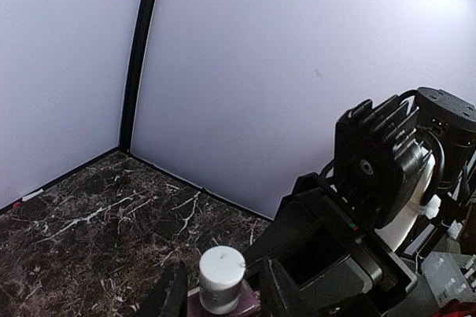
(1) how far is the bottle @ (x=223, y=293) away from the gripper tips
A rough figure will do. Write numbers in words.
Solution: Eleven millimetres.
